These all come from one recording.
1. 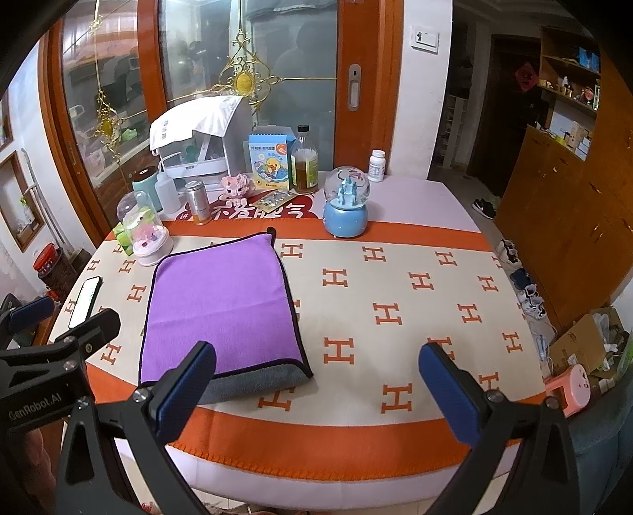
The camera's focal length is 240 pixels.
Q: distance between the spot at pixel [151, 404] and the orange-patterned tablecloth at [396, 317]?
Around 39.5 centimeters
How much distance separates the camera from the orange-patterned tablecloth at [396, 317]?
Around 40.4 centimeters
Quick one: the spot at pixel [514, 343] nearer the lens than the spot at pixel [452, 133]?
Yes
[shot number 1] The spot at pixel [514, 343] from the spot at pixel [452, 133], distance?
Around 310.4 centimeters
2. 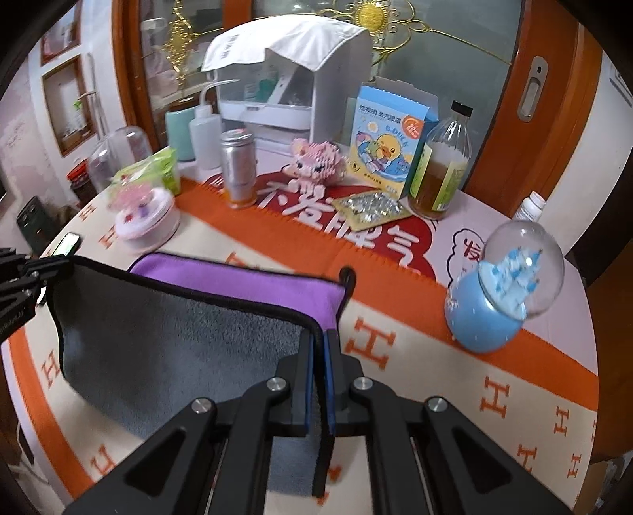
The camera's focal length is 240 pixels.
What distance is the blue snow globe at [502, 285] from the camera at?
Around 18.8 centimeters
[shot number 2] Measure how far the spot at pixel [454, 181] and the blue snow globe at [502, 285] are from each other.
Around 18.7 centimeters
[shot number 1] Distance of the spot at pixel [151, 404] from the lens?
Around 6.3 centimeters
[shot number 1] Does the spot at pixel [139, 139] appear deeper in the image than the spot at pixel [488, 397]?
Yes
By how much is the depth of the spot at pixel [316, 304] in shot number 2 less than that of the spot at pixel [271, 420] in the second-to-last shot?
3.9 centimeters
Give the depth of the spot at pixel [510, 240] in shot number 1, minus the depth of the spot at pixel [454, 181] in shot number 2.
135.5 centimeters
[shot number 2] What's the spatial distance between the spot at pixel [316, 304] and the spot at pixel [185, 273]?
Around 16.4 centimeters
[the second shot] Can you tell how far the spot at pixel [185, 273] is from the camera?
Around 26.4 centimeters
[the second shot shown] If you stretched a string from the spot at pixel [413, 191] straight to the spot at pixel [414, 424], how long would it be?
Around 36.8 centimeters
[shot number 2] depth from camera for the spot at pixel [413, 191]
Around 35.7 centimeters
